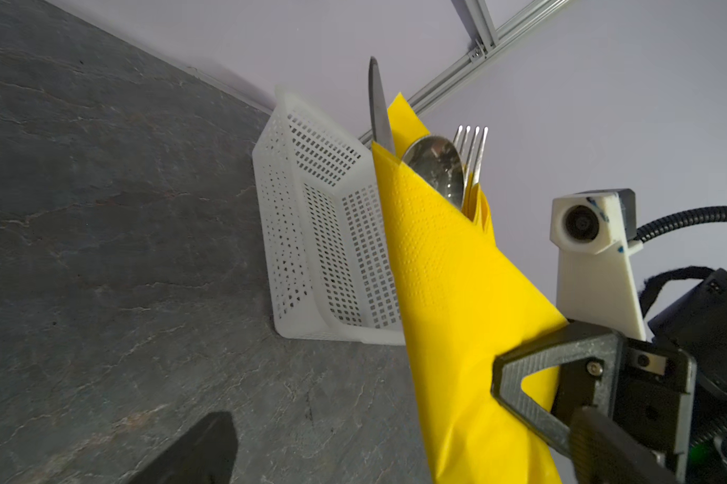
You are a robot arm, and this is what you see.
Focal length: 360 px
[request] hand lined up w/ the pocket at (458, 303) to within 1 cm?
A. No B. Yes
[reply] A
[request] Would a 3 cm advance of the TCP along its approach vector fall short of the pocket at (458, 303)?
A. No B. Yes
[reply] B
[request] What's the straight-line gap from fingertip to the spoon at (435, 167)?
A. 9.4 cm B. 19.1 cm C. 4.6 cm D. 2.3 cm
[reply] A
[request] Operator question: is the fork at (474, 150) to the gripper's left in this view?
A. Yes B. No
[reply] B
[request] How far should I advance the hand so its fingertips are level with the fork at (474, 150)?
A. 28.8 cm B. 9.1 cm C. 16.2 cm D. 51.2 cm
[reply] B
